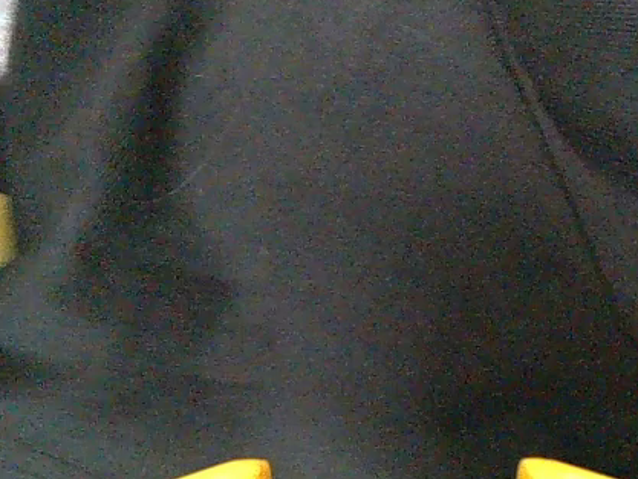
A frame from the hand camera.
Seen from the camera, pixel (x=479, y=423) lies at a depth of 116 mm.
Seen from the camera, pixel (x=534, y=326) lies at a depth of 111 mm.
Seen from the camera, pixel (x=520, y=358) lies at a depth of 112 mm.
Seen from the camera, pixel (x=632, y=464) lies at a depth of 101 mm.
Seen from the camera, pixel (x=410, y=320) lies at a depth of 124 mm.
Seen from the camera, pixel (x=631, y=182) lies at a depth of 100 mm.
